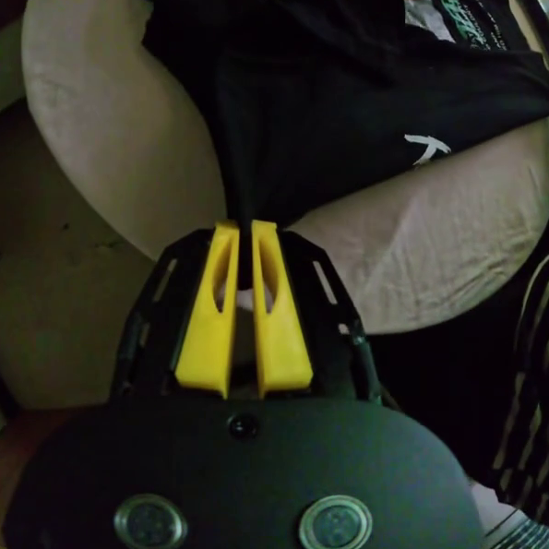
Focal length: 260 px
The estimated depth of pixel column 92, row 302 from the camera is 36.0 inches.
In the real scene, pixel column 95, row 55 and pixel column 35, row 383 are separated by 59.8 inches, point to point.
The camera sees pixel column 430, row 154 at a depth of 8.6 inches.
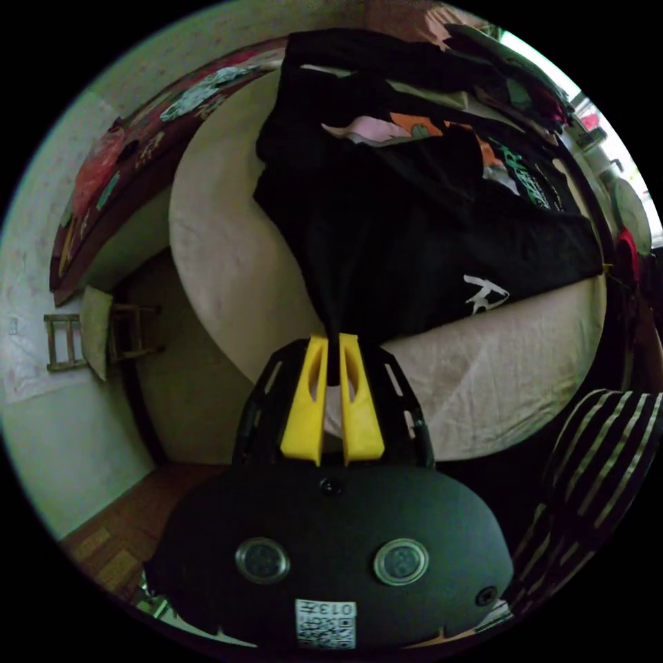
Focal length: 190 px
The estimated depth of pixel column 488, row 345 from the camera is 6.6 inches.
In the real scene, pixel column 181, row 240 and pixel column 219, row 447 are separated by 49.6 inches, point to point.
The camera sees pixel column 219, row 447 at a depth of 38.7 inches.
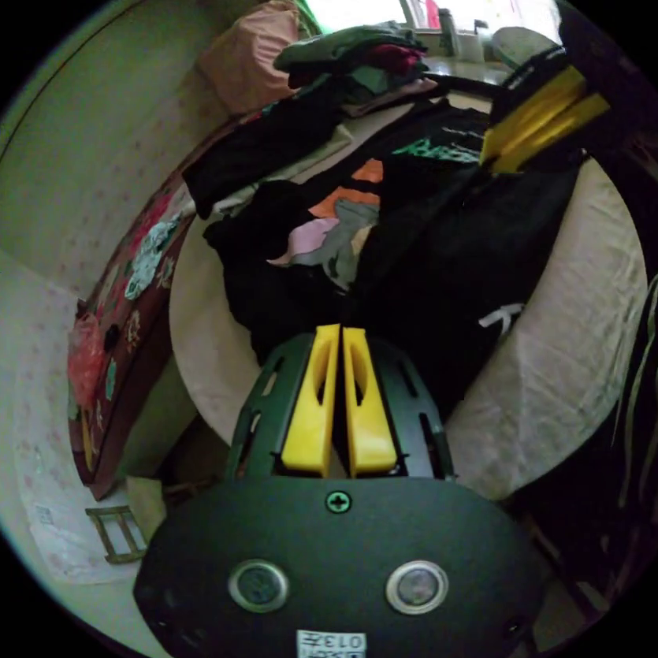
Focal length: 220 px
The estimated depth of pixel column 351, row 213 from the camera is 10.9 inches.
In the real scene, pixel column 180, row 409 and pixel column 503, row 239 are separated by 47.9 inches, point to point.
The camera sees pixel column 332, row 209 at a depth of 11.5 inches.
